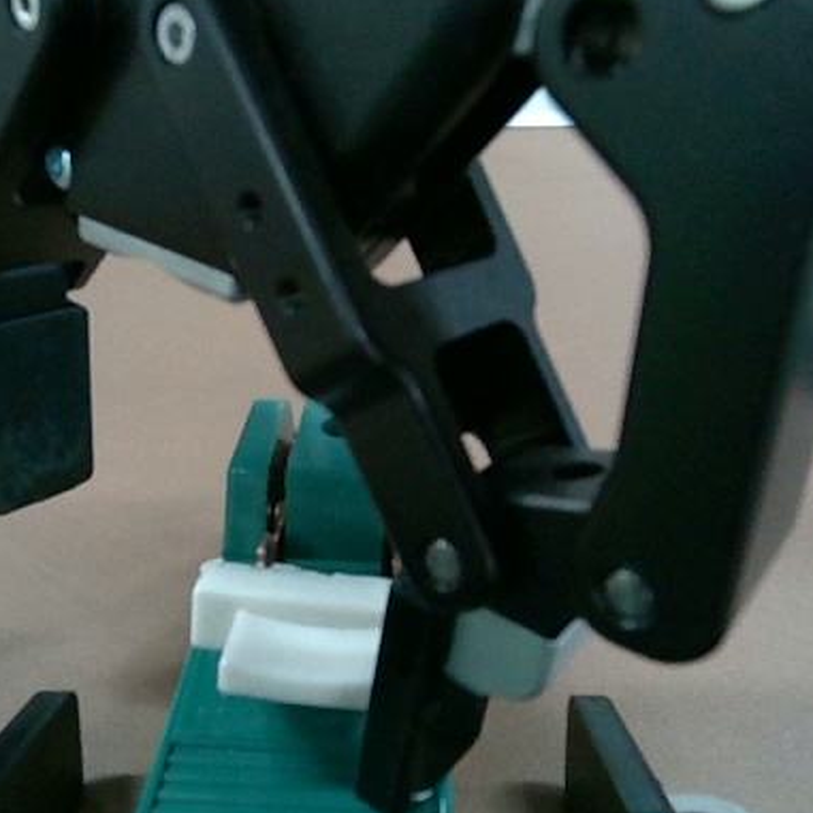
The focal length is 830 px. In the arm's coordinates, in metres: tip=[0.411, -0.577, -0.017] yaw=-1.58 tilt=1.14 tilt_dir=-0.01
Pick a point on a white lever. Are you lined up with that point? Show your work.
White lever: at (293, 628)
Going straight down, the gripper lands at: (323, 744)
Error right in the picture ~ -0.002 m
Error up in the picture ~ -0.021 m (as if seen from straight overhead; perspective puts the point's pixel above the landing spot)
Picture right, in the arm's axes = (cos(yaw), sin(yaw)) = (cos(-1.58), sin(-1.58)) = (-0.009, -1.000)
Picture up, in the arm's axes = (-sin(yaw), cos(yaw)) = (1.000, -0.009)
Move = error right * picture right + error up * picture up = -0.002 * (-0.009, -1.000) + (-0.021) * (1.000, -0.009) = (-0.021, 0.002) m
Goal = tip + move = (0.411, -0.577) + (-0.021, 0.002) = (0.390, -0.575) m
Length of the move = sqrt((-0.021)**2 + 0.002**2) = 0.021 m
Lined up (within 0.02 m)? 0.021 >= 0.02, so no
